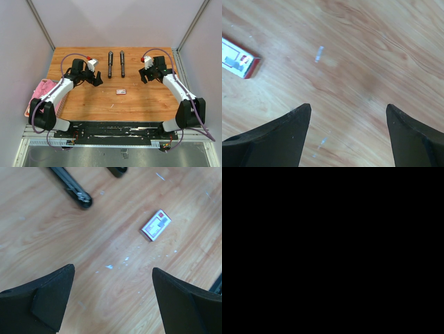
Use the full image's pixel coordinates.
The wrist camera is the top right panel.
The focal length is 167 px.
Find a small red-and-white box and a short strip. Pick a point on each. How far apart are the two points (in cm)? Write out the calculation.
Small red-and-white box: pixel (238, 61), depth ≈ 23.7 cm
Short strip: pixel (319, 54), depth ≈ 25.8 cm
Difference across the image ≈ 11.3 cm
Depth difference = 25.8 - 23.7 = 2.1 cm
Total distance = √(difference across the image² + depth difference²) = √(11.3² + 2.1²) = 11.5 cm
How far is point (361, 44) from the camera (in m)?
0.26
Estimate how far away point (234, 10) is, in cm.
24.1
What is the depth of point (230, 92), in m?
0.26
